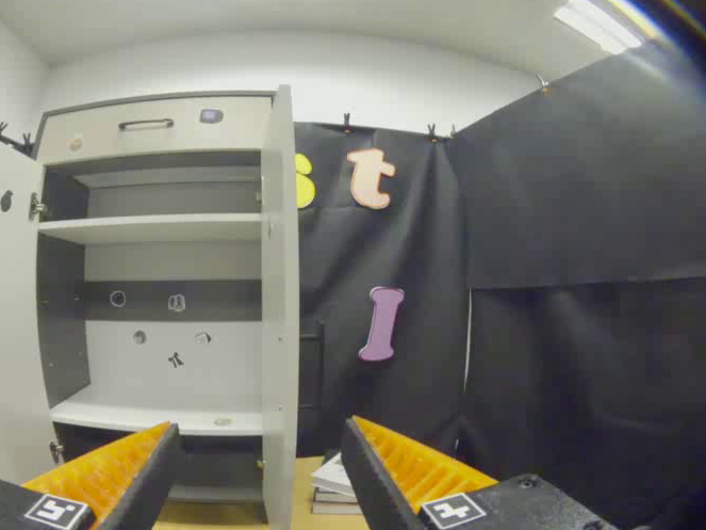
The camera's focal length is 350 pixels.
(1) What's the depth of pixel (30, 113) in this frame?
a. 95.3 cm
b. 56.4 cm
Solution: a
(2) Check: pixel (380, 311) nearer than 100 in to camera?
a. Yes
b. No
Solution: a
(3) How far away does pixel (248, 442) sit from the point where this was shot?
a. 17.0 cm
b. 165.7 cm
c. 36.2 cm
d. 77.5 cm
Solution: d
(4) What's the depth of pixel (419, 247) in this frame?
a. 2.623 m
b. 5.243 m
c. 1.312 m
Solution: c
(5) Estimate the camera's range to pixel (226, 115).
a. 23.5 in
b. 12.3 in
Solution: a
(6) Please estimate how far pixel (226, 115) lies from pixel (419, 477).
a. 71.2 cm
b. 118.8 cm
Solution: a
